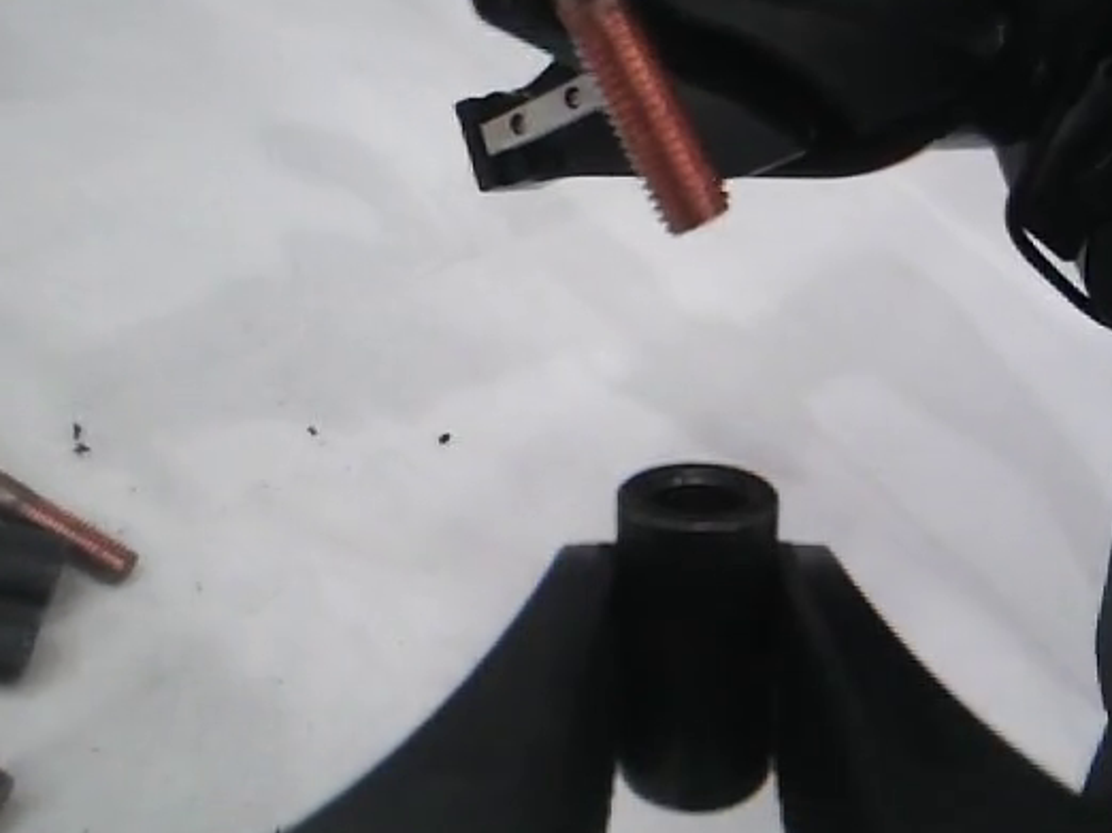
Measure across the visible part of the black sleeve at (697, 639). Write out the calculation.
True size ~ 3.5 cm
Edges: (697, 465), (697, 812)
Size in the image = 812 - 465 = 347 px
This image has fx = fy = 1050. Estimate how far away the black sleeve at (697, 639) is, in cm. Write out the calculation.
Distance = focal length * true size / size in the image = 1050 * 3.5 / 347 = 10.6 cm
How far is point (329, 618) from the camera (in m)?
0.273
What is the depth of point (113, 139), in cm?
36.9
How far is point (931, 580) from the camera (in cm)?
41.2
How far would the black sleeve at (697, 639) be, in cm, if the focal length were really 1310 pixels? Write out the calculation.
Distance = focal length * true size / size in the image = 1310 * 3.5 / 347 = 13.2 cm
